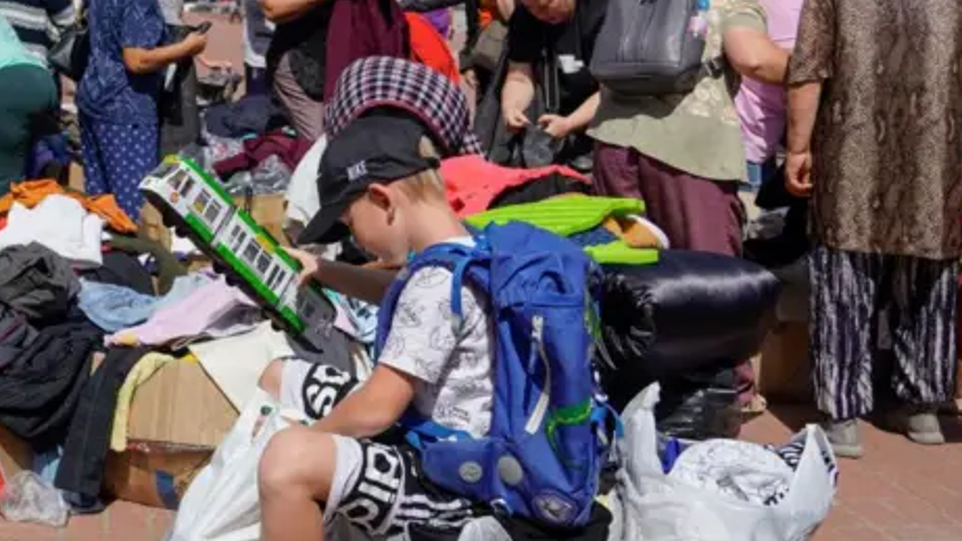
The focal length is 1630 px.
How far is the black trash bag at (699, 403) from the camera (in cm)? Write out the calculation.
Endpoints: (656, 406), (741, 406)
True size ~ 27.5 cm
Size in pixels = 741 - 656 = 85 px
Depth = focal length * true size / size in pixels = 1630 * 27.5 / 85 = 527.4 cm
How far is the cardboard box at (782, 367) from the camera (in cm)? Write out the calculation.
Endpoints: (785, 321), (785, 403)
True size ~ 33.2 cm
Size in pixels = 403 - 321 = 82 px
Depth = focal length * true size / size in pixels = 1630 * 33.2 / 82 = 660.0 cm
